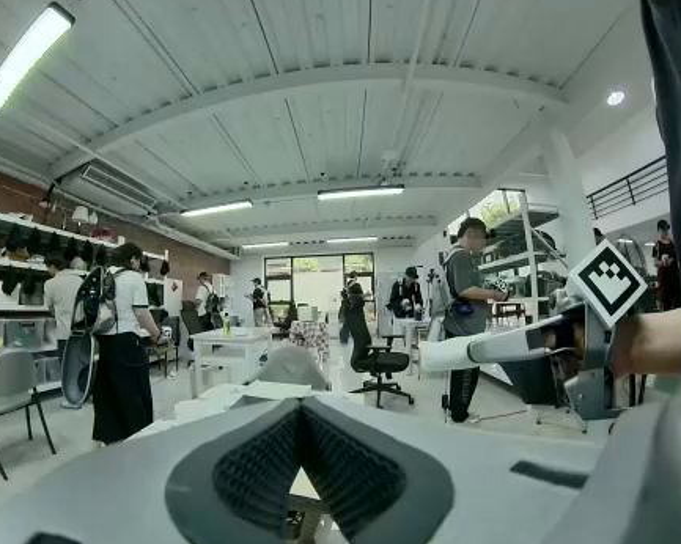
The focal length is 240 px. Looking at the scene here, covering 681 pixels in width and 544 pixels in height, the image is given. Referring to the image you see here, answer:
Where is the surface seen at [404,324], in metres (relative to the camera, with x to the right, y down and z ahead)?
(0.938, 0.748, 3.395)

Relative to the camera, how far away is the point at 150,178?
2715 mm

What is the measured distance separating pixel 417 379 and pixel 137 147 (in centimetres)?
462.4

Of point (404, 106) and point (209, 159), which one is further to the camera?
point (209, 159)

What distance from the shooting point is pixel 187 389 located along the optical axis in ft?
7.89

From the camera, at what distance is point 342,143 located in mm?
2747

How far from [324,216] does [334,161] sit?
6.236 ft

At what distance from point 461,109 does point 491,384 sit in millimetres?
3117

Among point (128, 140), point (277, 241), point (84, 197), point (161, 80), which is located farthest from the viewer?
point (277, 241)

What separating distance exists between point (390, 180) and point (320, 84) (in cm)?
224.6

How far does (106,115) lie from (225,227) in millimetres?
3465

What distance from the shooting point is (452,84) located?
1637 mm

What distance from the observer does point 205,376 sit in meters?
2.07

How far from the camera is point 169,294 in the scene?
345.3 centimetres

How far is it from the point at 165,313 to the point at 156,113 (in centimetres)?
306.2

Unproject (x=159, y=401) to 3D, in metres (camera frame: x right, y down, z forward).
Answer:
(-1.973, 1.474, 1.963)

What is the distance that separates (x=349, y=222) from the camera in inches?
200.13

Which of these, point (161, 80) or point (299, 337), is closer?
point (161, 80)

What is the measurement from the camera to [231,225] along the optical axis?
4.82 m

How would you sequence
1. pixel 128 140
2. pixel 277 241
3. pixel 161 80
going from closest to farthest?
pixel 161 80, pixel 128 140, pixel 277 241

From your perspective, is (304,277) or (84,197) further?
(304,277)

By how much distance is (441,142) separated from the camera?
9.140 ft

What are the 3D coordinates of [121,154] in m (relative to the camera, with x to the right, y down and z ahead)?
(-2.651, -1.544, 2.050)
